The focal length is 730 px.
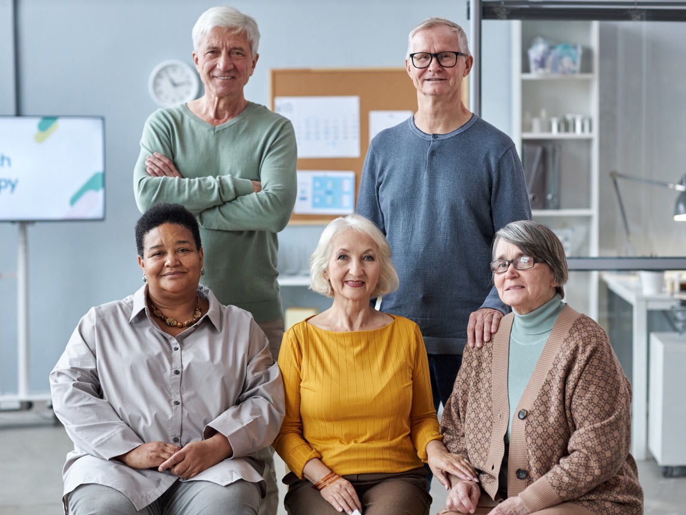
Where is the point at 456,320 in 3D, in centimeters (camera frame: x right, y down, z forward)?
(31, 17, 199)

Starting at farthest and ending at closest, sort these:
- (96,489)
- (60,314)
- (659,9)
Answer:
1. (60,314)
2. (659,9)
3. (96,489)

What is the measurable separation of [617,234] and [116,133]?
320 centimetres

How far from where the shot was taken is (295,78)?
475cm

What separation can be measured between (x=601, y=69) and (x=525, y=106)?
2.27 feet

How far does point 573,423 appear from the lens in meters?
1.63

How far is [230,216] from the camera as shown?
80.7 inches

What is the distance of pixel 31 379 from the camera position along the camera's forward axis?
4.90 metres

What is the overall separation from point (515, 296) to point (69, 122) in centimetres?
336

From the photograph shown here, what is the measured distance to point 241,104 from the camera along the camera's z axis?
2180 millimetres

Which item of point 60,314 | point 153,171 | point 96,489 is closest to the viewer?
point 96,489

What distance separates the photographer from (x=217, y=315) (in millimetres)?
1887

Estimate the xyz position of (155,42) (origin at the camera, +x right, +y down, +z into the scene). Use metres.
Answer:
(-1.21, -1.39, 4.75)

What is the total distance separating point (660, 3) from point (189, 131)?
2.07 metres

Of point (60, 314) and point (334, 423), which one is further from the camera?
point (60, 314)

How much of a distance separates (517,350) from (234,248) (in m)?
0.86

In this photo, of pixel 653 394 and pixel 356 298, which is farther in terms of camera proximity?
pixel 653 394

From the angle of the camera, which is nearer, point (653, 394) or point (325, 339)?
point (325, 339)

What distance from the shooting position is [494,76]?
452 cm

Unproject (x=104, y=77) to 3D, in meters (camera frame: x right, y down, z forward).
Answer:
(-1.53, -1.16, 4.76)

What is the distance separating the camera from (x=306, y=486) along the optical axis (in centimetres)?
183

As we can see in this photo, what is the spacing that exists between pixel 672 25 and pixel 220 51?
1984 mm

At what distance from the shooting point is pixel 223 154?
83.9 inches
